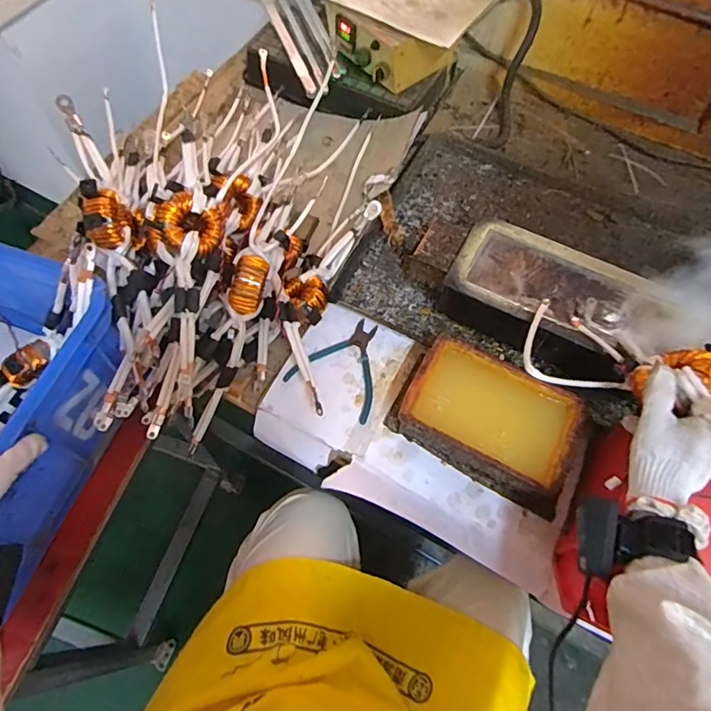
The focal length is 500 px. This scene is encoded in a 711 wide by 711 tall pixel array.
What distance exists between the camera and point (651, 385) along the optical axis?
489 mm

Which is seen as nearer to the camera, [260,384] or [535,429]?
[535,429]

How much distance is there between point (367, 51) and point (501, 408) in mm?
660

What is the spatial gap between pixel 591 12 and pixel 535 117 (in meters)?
0.172

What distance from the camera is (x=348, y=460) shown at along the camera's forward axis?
640 mm

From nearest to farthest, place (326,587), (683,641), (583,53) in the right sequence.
(683,641), (326,587), (583,53)

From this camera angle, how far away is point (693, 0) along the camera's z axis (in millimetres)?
778

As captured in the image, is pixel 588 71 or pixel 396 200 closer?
pixel 396 200

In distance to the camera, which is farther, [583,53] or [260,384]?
[583,53]

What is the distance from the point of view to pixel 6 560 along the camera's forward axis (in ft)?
1.486

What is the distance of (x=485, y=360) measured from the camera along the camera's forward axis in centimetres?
64.2

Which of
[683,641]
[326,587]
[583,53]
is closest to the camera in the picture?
[683,641]

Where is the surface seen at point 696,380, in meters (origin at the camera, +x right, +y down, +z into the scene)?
(0.324, 0.024, 0.481)

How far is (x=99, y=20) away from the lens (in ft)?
3.948

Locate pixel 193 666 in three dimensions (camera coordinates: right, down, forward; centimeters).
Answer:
(-17.9, 34.4, 54.5)

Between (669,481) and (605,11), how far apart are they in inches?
31.32

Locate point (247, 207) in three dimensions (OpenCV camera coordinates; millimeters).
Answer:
(-153, -210, 710)

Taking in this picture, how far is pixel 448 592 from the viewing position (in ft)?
2.070

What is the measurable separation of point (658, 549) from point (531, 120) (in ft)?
2.631

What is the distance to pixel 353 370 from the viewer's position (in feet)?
2.264

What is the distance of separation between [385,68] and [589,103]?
407 millimetres

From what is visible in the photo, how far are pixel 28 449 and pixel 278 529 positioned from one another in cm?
31.4

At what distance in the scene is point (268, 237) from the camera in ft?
2.243
